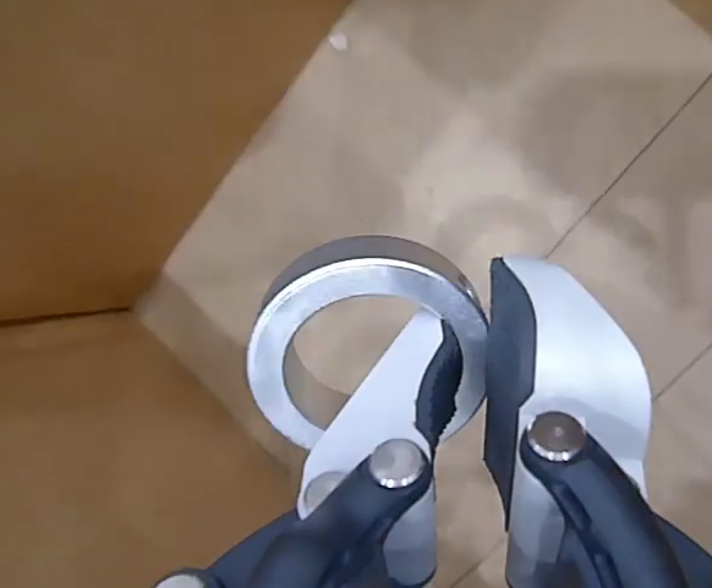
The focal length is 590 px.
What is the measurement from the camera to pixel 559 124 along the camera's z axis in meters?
0.196

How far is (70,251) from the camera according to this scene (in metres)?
0.217

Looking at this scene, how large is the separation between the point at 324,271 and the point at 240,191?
0.140m

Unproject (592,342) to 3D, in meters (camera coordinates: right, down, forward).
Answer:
(0.038, 0.009, 0.093)

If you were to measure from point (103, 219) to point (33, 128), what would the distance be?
0.163ft

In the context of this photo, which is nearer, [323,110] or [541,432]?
[541,432]

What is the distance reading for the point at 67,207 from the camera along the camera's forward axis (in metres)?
0.200

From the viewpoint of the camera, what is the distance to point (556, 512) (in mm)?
79

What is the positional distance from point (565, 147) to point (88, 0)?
14.2cm

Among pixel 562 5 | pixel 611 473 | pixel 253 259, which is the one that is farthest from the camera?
pixel 253 259

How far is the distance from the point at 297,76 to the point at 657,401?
0.179 m

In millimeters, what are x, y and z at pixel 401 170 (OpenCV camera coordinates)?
(16, -43, 221)

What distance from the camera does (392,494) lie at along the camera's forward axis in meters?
0.082

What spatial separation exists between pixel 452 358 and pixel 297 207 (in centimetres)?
13.8

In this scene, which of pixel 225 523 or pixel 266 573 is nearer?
pixel 266 573

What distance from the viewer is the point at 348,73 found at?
0.225m

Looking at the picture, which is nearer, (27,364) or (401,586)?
(401,586)

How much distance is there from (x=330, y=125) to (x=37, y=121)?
0.313 ft

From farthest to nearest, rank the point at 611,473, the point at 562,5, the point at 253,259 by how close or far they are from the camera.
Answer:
the point at 253,259, the point at 562,5, the point at 611,473

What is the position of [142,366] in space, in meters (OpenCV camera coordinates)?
(-0.080, 0.029, 0.251)

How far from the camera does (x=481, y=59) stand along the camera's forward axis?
205 millimetres

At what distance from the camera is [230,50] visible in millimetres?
199

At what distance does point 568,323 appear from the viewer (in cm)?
9.6
